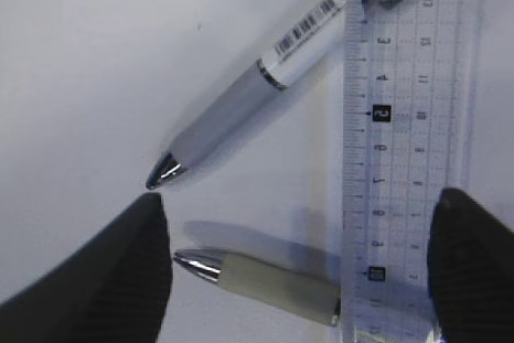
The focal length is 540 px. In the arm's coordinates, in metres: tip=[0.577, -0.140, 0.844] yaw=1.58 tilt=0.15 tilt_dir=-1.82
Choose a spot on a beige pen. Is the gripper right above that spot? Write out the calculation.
Beige pen: pixel (277, 283)
Where the gripper would land: (314, 119)
Error right in the image ≈ -0.010 m
Error up in the image ≈ -0.053 m
Image right, in the arm's axes = (cos(yaw), sin(yaw)) = (cos(1.58), sin(1.58)) = (-0.009, 1.000)
Image up, in the arm's axes = (-sin(yaw), cos(yaw)) = (-1.000, -0.009)
Move = error right × image right + error up × image up = -0.010 × (-0.009, 1.000) + (-0.053) × (-1.000, -0.009) = (0.053, -0.010) m
Target = tip + move = (0.577, -0.140) + (0.053, -0.010) = (0.630, -0.150) m
Length of the move = √(0.053² + (-0.010)²) = 0.054 m
Lined up (within 0.02 m)? 0.054 ≥ 0.02, so no
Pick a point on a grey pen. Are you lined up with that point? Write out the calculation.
Grey pen: pixel (255, 87)
Where the gripper would land: (314, 119)
Error right in the image ≈ -0.017 m
Error up in the image ≈ 0.013 m
Image right, in the arm's axes = (cos(yaw), sin(yaw)) = (cos(1.58), sin(1.58)) = (-0.009, 1.000)
Image up, in the arm's axes = (-sin(yaw), cos(yaw)) = (-1.000, -0.009)
Move = error right × image right + error up × image up = -0.017 × (-0.009, 1.000) + 0.013 × (-1.000, -0.009) = (-0.013, -0.017) m
Target = tip + move = (0.577, -0.140) + (-0.013, -0.017) = (0.564, -0.157) m
Length of the move = √((-0.013)² + (-0.017)²) = 0.021 m
Lined up (within 0.02 m)? 0.021 ≥ 0.02, so no
